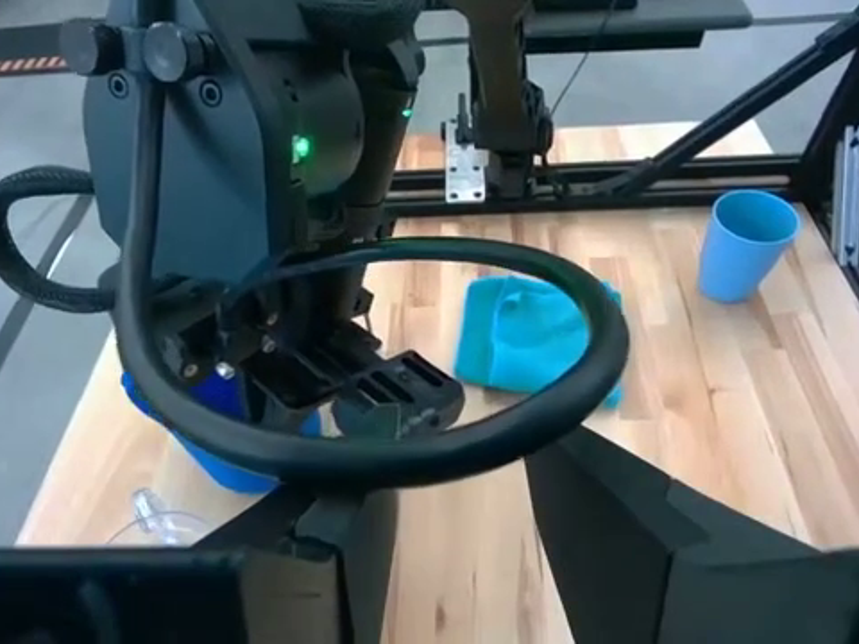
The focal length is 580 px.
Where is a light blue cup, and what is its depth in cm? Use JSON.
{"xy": [750, 245], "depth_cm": 55.2}
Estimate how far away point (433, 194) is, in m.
0.77
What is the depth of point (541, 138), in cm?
66.6
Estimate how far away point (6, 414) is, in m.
1.66
